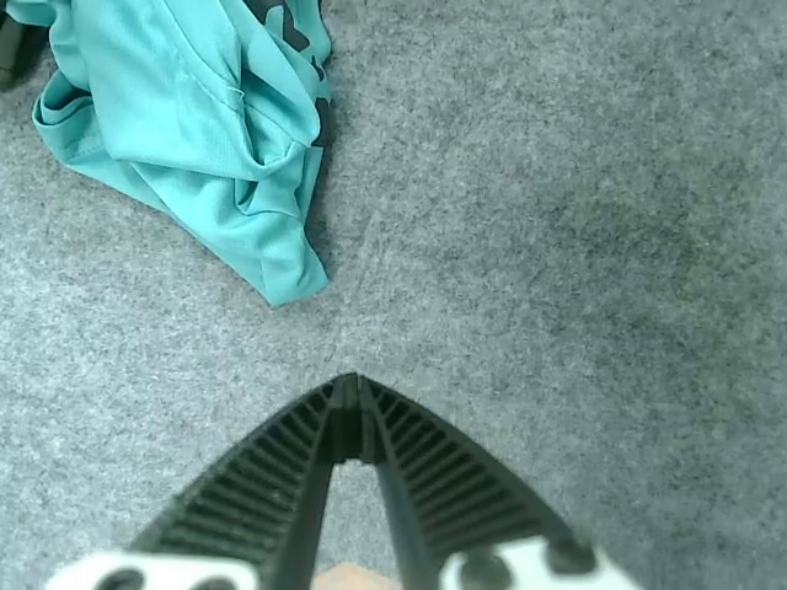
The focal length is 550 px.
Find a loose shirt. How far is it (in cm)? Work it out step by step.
Pixel: (198, 134)
Opposite edges: (53, 152), (324, 152)
Size in the image = 324 − 53 = 271 px
True size ≈ 11.8 cm
Distance = focal length × true size / size in the image = 550 × 11.8 / 271 = 23.9 cm
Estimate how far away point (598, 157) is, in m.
0.252
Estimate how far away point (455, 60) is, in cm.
25.1
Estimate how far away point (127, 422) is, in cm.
26.7
